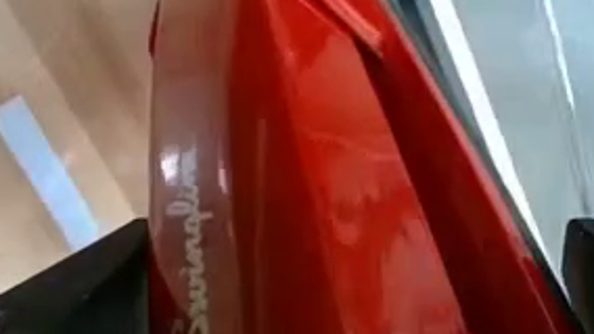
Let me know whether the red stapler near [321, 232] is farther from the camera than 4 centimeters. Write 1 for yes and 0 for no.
1
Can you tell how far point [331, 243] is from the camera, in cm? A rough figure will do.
Approximately 7 centimeters.
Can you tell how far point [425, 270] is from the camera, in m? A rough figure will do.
Maybe 0.08 meters.
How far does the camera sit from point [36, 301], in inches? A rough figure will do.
3 inches.
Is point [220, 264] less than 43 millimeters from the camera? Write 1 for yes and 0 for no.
0
